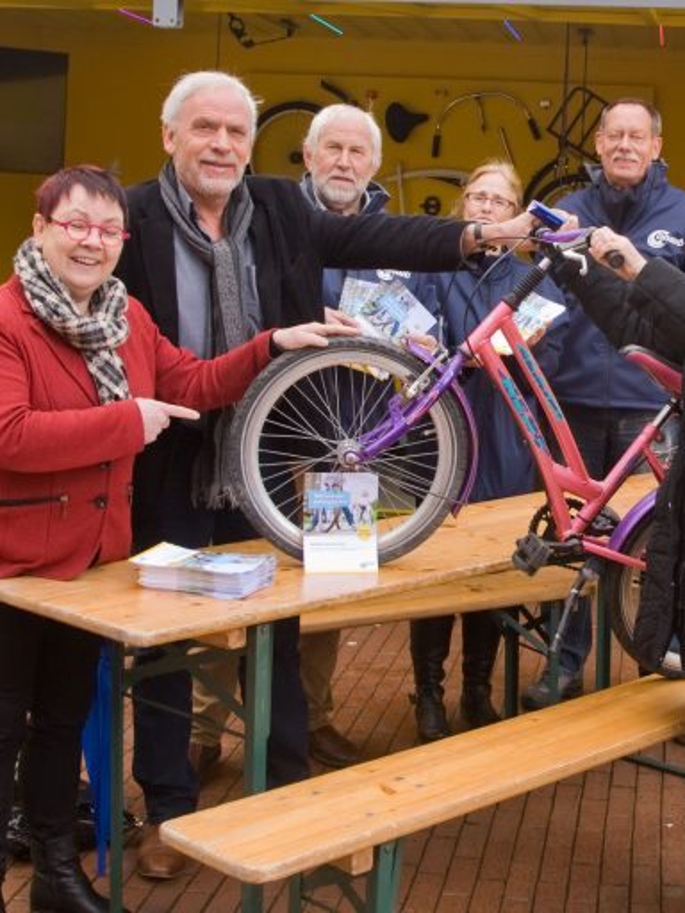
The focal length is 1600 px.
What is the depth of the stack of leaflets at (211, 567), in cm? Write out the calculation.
Opposite edges: (130, 561), (273, 578)
True span ≈ 29.9 cm
Apparent span = √((273 - 130)² + (578 - 561)²) = 144 px
Depth = focal length × true span / apparent span = 1600 × 29.9 / 144 = 332.2 cm
